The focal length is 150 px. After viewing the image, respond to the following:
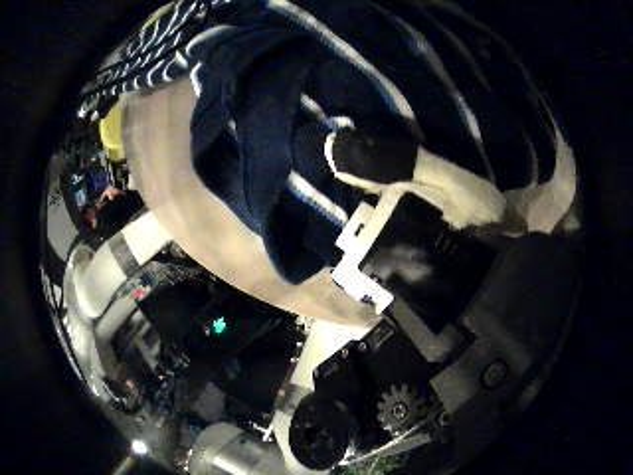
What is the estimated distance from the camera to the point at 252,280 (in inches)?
4.99

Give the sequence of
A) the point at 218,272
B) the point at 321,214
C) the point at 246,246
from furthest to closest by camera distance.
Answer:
the point at 218,272
the point at 246,246
the point at 321,214

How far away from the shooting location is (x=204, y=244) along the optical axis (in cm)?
12.7

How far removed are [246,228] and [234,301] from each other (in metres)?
0.277

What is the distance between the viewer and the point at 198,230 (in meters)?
0.118

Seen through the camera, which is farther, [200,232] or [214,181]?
[200,232]

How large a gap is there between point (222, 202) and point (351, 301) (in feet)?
0.356

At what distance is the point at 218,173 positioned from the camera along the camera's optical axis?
72 millimetres

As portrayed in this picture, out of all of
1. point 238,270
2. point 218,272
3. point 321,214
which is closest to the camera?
point 321,214

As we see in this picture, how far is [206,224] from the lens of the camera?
0.351ft

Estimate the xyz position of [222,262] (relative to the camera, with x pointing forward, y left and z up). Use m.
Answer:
(0.131, 0.086, -0.028)

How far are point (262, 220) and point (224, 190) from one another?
0.030 meters

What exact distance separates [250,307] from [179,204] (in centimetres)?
26.3

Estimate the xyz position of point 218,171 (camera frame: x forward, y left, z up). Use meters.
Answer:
(0.071, 0.052, 0.035)

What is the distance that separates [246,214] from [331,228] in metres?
0.048

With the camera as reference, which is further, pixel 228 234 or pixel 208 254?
pixel 208 254

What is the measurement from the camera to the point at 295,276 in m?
0.085

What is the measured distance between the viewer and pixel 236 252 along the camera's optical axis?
111 mm

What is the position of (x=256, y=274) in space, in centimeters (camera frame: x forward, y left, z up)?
(11.8, 4.6, -3.4)

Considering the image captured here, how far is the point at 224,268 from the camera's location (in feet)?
0.448

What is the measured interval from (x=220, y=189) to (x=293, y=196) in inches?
1.81

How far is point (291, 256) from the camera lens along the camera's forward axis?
8.1 cm

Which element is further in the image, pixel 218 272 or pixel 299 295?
pixel 218 272
